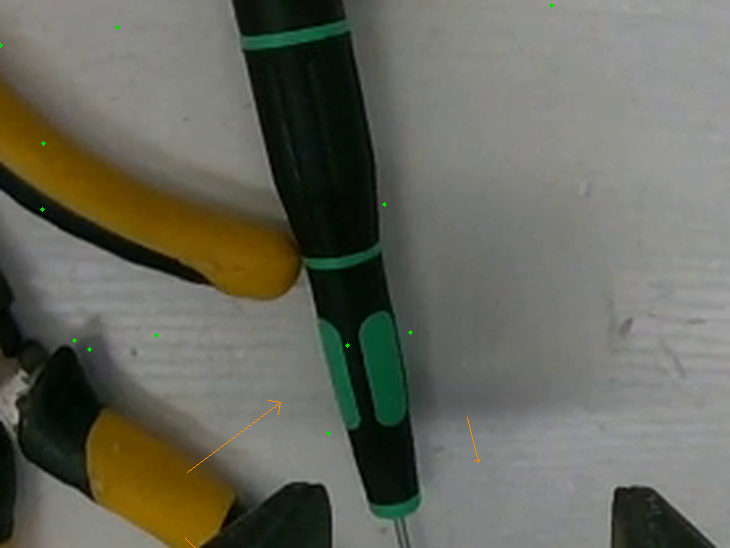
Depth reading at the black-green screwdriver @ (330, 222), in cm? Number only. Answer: 16.5
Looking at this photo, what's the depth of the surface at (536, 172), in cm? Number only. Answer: 17.2
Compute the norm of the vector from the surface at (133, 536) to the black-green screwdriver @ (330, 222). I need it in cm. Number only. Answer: 7.6
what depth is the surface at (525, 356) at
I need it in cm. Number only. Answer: 18.1
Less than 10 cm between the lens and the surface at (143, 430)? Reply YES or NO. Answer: NO
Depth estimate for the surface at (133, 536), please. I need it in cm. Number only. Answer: 19.6
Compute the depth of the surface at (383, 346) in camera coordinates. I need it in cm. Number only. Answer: 17.2
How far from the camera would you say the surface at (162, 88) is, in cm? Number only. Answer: 17.3
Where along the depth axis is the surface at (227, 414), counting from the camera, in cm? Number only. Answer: 18.8
